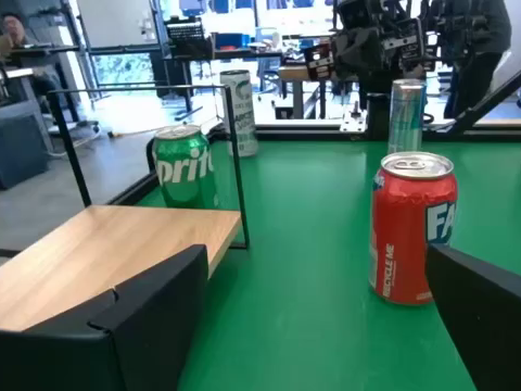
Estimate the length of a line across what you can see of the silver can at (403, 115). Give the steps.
Actual size ≈ 5.0 cm
Opposite edges: (391, 115), (422, 117)
Apparent size = √((422 − 391)² + (117 − 115)²) = 31 px
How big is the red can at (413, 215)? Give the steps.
Actual size ≈ 13.3 cm
Opposite edges: (408, 303), (418, 152)
Apparent size = √((418 − 408)² + (303 − 152)²) = 151 px
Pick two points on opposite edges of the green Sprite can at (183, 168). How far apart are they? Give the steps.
Actual size ≈ 6.6 cm
Opposite edges: (158, 173), (212, 163)
Apparent size = √((212 − 158)² + (173 − 163)²) = 55 px
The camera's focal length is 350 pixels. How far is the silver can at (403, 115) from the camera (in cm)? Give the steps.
Distance = focal length × actual size ÷ apparent size = 350 × 5.0 ÷ 31 = 56.5 cm
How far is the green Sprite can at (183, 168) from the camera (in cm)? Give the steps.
Distance = focal length × actual size ÷ apparent size = 350 × 6.6 ÷ 55 = 42.0 cm
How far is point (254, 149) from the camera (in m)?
0.682
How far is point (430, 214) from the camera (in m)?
0.275
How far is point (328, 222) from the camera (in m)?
0.461
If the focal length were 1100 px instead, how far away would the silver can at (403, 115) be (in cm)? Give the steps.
Distance = focal length × actual size ÷ apparent size = 1100 × 5.0 ÷ 31 = 177.4 cm
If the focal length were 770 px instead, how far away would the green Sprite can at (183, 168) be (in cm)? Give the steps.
Distance = focal length × actual size ÷ apparent size = 770 × 6.6 ÷ 55 = 92.4 cm
